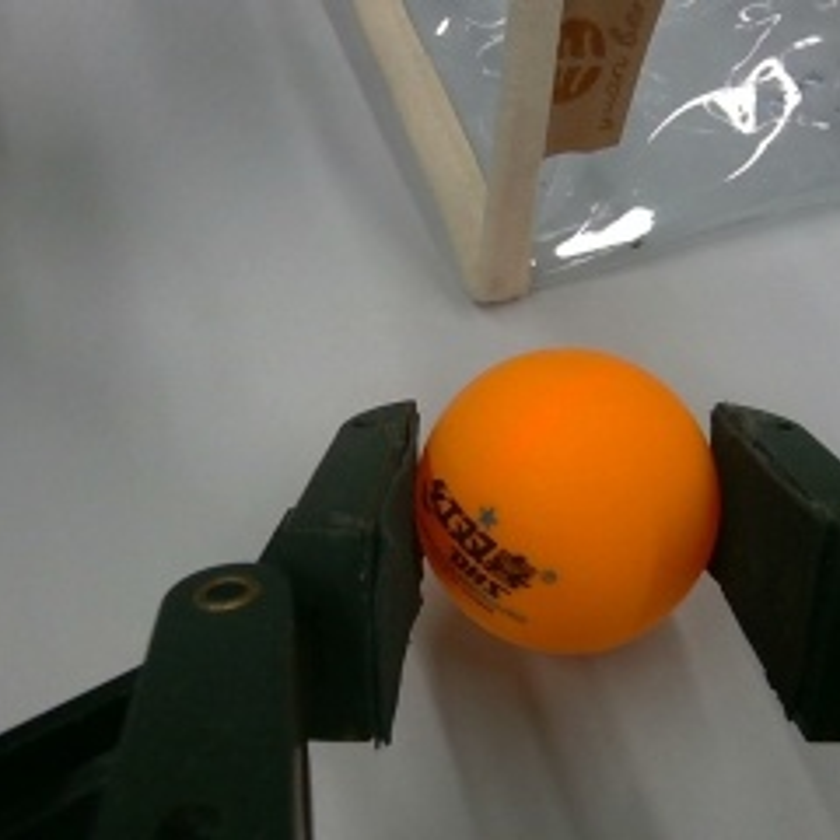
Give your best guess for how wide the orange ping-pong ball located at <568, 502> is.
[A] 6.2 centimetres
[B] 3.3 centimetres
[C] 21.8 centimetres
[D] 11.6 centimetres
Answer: B
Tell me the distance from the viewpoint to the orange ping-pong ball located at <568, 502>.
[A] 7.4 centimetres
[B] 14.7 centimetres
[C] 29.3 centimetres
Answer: A
